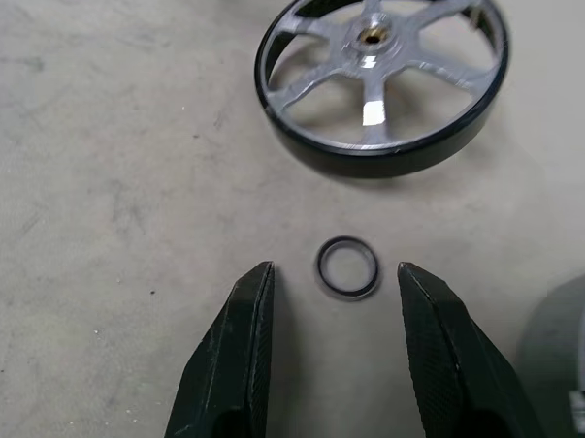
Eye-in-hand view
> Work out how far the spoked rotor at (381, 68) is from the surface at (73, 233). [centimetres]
Roughly 10.6cm.
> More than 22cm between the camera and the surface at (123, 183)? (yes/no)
No.
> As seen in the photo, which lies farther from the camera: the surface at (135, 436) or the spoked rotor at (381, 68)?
The spoked rotor at (381, 68).
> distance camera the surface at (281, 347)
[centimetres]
Roughly 10.2cm.
